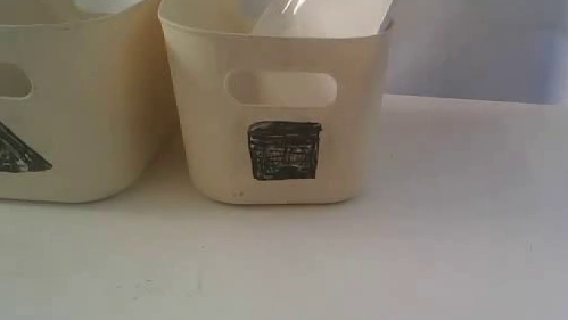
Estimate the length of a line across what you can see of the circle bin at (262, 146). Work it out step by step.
Real size ≈ 16.0 cm
Opposite edges: (175, 95), (381, 95)
Size in the image = 381 − 175 = 206 px
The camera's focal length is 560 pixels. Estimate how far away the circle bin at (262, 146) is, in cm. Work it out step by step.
Distance = focal length × real size ÷ size in the image = 560 × 16.0 ÷ 206 = 43.5 cm
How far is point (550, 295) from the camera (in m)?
0.410
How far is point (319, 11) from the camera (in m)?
0.564
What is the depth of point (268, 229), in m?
0.456
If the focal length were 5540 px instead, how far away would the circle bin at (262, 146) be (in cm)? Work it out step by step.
Distance = focal length × real size ÷ size in the image = 5540 × 16.0 ÷ 206 = 430.3 cm
